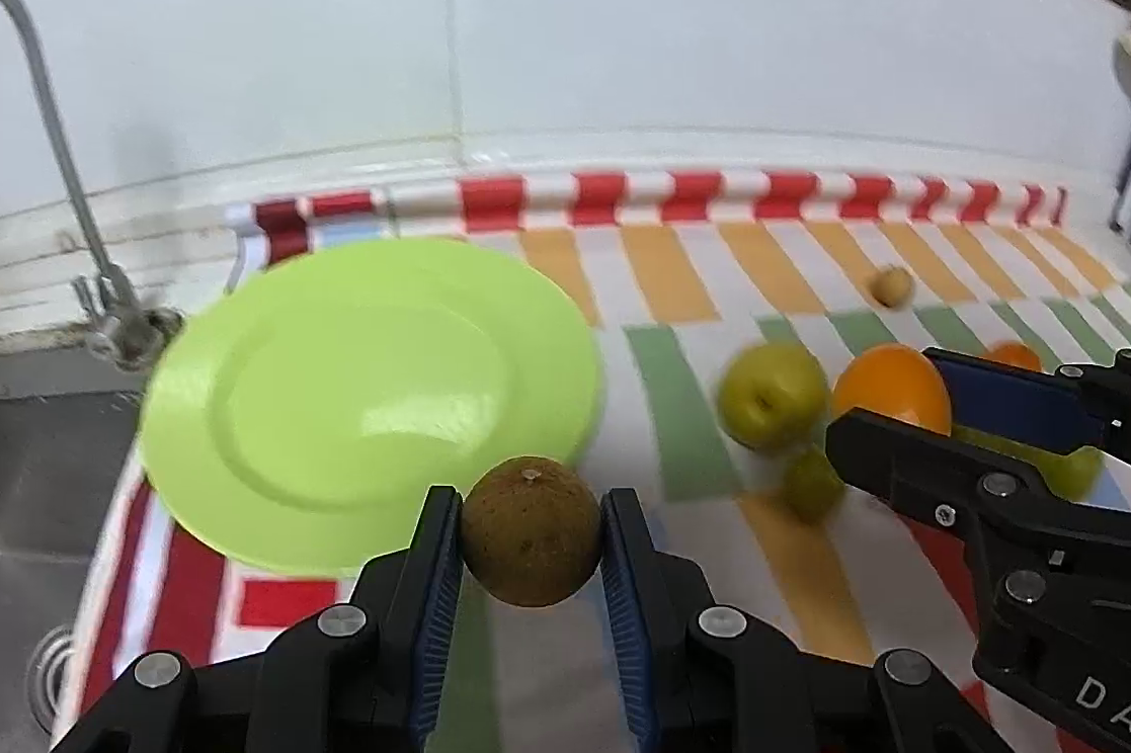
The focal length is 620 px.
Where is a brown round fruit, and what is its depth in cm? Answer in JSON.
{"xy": [531, 533], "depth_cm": 10.6}
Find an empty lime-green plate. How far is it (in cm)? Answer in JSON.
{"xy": [336, 380], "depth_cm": 29.9}
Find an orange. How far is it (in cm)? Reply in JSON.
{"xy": [893, 387], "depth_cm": 13.6}
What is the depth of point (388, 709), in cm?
6.7
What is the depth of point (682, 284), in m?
0.368
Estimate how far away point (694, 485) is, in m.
0.256
